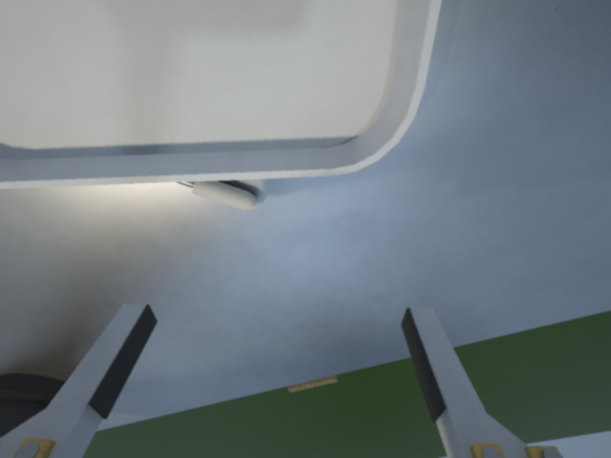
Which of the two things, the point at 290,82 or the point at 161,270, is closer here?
the point at 290,82

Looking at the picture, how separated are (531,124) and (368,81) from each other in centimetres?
9.7

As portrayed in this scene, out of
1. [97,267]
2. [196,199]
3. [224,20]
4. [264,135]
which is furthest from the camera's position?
[97,267]

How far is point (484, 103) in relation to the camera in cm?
14.4

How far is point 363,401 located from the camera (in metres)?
2.395

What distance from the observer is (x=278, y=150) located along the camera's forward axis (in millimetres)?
152

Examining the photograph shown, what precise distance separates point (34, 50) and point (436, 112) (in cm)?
19.7

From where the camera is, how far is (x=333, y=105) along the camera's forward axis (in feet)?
0.460

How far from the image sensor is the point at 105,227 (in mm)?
184

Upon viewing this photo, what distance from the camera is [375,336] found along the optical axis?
264mm

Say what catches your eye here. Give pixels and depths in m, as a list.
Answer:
- plug [223, 194]: 0.159 m

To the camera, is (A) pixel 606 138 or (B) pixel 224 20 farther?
(A) pixel 606 138

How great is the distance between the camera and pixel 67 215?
0.582ft

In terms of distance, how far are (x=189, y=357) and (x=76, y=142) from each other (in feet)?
0.723

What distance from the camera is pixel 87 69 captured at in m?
0.128

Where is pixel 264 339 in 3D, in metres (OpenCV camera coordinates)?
(-0.039, 0.107, 0.262)

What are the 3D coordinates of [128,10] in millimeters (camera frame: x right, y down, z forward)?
(-76, -94, 117)

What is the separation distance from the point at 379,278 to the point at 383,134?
12.5 cm
